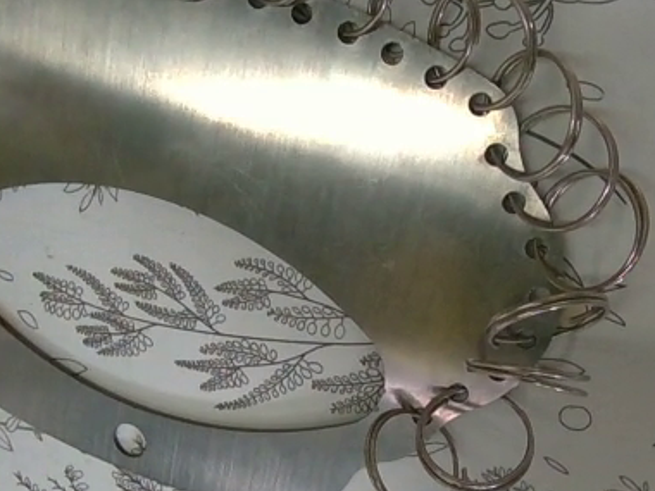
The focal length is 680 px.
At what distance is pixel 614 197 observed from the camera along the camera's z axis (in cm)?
12.2

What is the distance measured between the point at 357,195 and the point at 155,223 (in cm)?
4.8

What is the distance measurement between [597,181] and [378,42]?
0.163 feet

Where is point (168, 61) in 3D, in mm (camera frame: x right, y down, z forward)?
(-33, -39, 148)

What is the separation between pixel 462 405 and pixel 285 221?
0.054 metres

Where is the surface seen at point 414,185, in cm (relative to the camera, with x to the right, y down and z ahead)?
(1.8, -1.2, 13.4)

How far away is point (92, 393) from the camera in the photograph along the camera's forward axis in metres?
0.170

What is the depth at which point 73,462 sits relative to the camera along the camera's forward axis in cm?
17.6

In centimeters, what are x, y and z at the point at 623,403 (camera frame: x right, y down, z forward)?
(5.9, 3.1, 12.7)

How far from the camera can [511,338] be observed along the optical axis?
0.428ft

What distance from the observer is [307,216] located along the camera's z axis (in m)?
0.142

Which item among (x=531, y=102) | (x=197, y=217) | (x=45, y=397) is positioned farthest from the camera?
(x=45, y=397)

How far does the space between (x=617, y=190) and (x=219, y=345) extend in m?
0.092

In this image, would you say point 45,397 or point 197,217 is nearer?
point 197,217

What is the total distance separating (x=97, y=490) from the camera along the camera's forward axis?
0.175m

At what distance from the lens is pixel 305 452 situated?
0.501 feet

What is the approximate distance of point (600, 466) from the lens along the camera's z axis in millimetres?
130

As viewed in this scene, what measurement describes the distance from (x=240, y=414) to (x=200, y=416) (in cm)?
1.0

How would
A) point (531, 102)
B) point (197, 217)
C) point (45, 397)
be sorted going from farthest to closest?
point (45, 397) > point (197, 217) > point (531, 102)

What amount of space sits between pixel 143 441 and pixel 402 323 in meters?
0.074

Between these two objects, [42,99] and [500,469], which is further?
[42,99]

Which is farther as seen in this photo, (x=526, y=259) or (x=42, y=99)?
(x=42, y=99)

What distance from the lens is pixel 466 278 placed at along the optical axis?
0.132 metres
